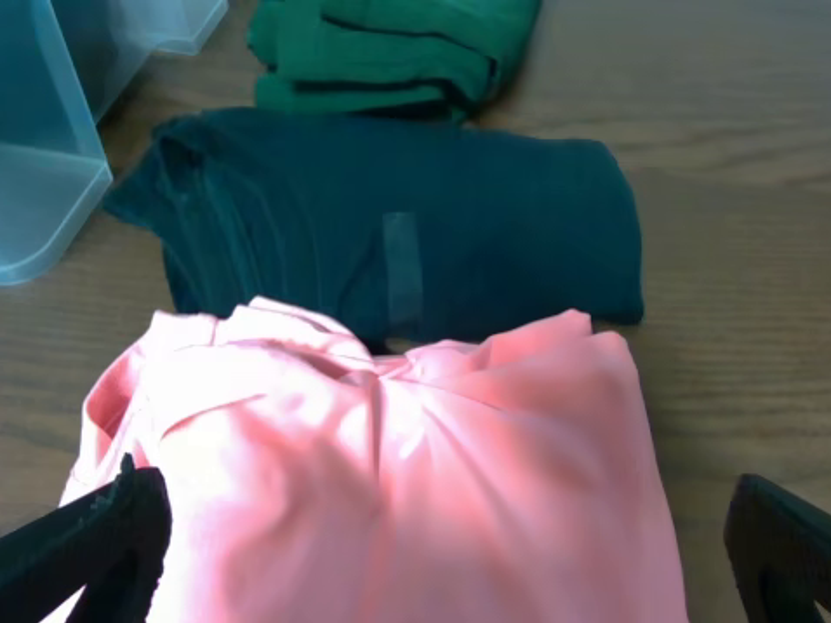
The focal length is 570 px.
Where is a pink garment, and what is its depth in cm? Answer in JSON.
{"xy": [419, 488], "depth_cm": 16.6}
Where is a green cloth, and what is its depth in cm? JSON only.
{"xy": [360, 54], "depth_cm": 27.7}
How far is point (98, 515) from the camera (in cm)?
7.6
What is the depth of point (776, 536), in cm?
8.2
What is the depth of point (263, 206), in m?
0.224
